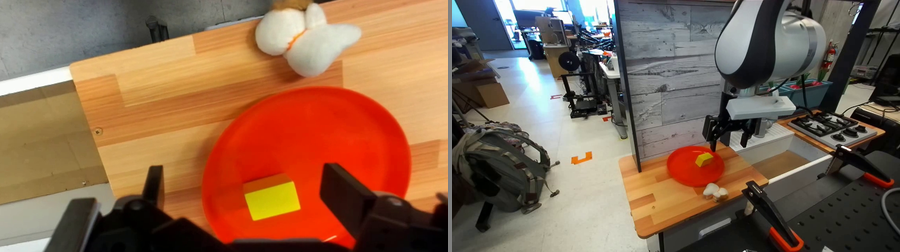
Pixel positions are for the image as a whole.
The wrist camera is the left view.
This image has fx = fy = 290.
Q1. I'd like to know the width of the yellow block located at (272, 201). (in centimetres) Leave out the unit.
A1. 4.2

Q2. depth from camera for the plate located at (309, 130)
(in centimetres) Leave out the unit.
A2. 26.3

